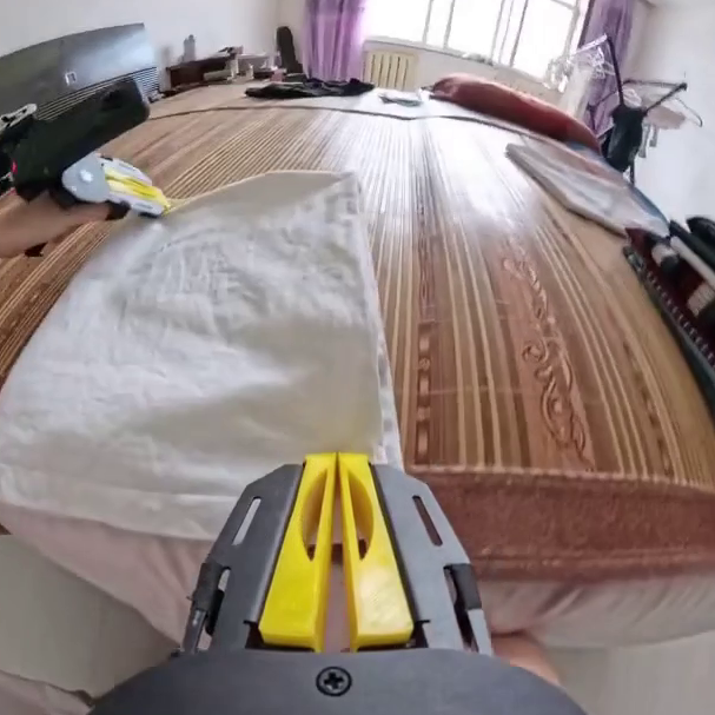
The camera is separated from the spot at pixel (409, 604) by 55 millimetres.
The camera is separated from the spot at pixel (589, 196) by 674 millimetres.
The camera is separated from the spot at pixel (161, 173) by 579 millimetres.
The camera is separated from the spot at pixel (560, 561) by 188 millimetres.
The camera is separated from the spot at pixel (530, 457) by 239 millimetres.
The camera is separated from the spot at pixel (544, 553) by 193 millimetres.
